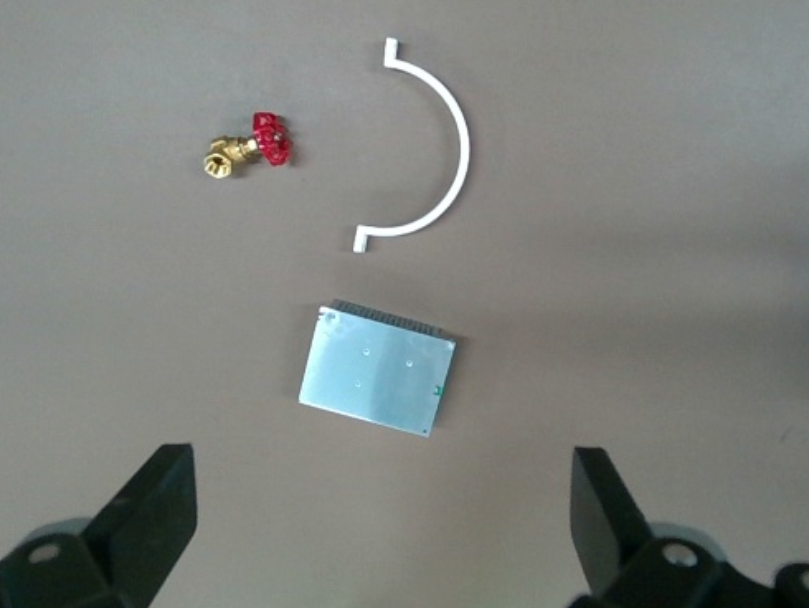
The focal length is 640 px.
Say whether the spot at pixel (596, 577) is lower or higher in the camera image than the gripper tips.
lower
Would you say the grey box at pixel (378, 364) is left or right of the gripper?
left
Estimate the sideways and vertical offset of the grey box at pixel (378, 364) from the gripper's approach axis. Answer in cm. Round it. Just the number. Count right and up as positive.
(-3, -9)
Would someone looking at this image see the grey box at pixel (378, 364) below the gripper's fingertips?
no
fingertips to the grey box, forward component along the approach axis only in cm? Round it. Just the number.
43
